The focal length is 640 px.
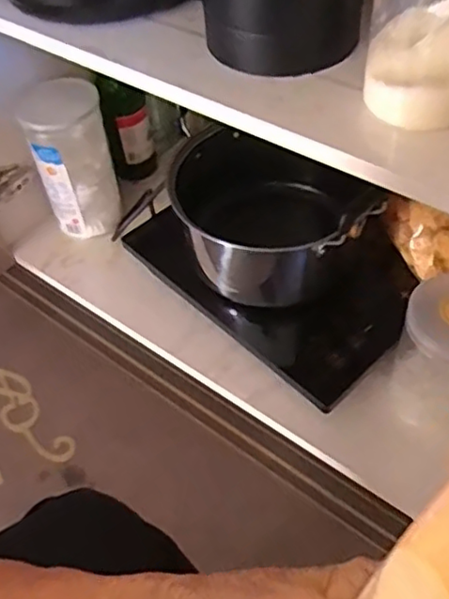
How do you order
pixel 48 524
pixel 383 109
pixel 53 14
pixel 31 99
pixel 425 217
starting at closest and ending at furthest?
1. pixel 48 524
2. pixel 383 109
3. pixel 53 14
4. pixel 425 217
5. pixel 31 99

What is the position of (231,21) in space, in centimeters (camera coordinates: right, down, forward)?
(0.6, -22.6, 50.6)

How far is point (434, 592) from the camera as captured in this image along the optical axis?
212 mm

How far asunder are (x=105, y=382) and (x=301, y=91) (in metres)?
0.483

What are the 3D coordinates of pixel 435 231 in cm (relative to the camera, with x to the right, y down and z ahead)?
(23.8, -7.8, 71.8)

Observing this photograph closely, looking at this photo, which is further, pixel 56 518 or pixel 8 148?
pixel 8 148

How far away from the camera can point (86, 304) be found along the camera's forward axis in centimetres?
86.2

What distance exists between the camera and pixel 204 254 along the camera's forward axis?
71.7 centimetres

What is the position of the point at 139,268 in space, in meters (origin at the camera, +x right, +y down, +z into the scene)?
(-0.116, -0.043, 0.869)

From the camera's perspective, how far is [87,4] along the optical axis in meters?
0.573

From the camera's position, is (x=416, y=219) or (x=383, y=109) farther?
(x=416, y=219)

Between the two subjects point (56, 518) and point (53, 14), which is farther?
point (53, 14)

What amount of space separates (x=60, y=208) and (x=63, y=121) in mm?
145

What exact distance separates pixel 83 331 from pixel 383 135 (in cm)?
53.6

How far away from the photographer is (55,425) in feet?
2.706

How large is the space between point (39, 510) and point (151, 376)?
1.532 feet

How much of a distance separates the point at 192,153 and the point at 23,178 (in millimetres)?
252

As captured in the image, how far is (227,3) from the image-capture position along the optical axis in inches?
19.37

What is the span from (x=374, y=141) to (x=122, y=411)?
1.600 feet

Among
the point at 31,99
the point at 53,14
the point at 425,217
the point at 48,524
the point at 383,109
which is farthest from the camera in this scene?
the point at 31,99

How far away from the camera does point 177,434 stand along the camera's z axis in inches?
31.26

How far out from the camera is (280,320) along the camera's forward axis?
771 mm

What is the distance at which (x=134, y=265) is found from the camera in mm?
877
